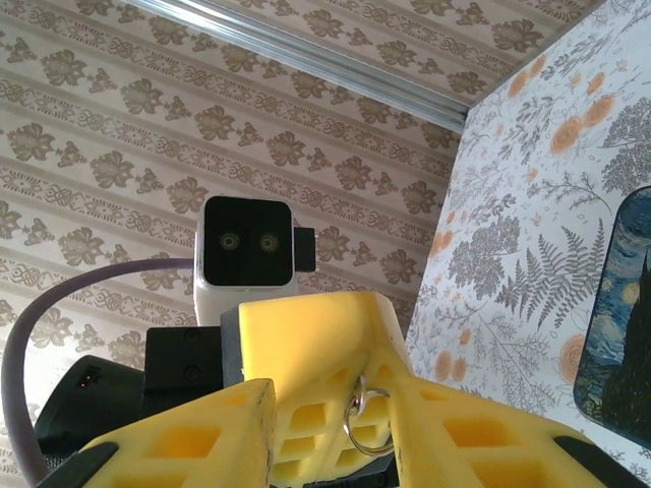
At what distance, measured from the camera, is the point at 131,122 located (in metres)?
0.704

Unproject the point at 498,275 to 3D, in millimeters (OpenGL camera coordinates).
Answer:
(196, -36, -455)

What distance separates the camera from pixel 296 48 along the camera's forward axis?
739 mm

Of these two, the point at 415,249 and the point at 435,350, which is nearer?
the point at 435,350

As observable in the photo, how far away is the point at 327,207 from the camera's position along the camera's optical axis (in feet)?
2.449

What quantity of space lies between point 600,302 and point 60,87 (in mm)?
844

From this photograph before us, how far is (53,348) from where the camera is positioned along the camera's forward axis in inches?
25.64

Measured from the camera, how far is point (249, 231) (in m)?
0.180

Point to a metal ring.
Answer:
(366, 419)

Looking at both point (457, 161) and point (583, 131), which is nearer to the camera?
point (583, 131)

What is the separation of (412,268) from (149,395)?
2.165 feet

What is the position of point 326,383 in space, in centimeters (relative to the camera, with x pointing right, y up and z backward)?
(-0.1, -3.4, -9.5)

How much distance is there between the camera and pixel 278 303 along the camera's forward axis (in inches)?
4.17

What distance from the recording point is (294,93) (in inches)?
29.69

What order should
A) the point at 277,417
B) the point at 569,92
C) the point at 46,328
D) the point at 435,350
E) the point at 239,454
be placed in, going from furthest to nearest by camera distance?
the point at 46,328 > the point at 435,350 > the point at 569,92 > the point at 277,417 > the point at 239,454

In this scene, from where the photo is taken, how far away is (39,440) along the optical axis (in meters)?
0.180

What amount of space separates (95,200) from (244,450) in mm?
740
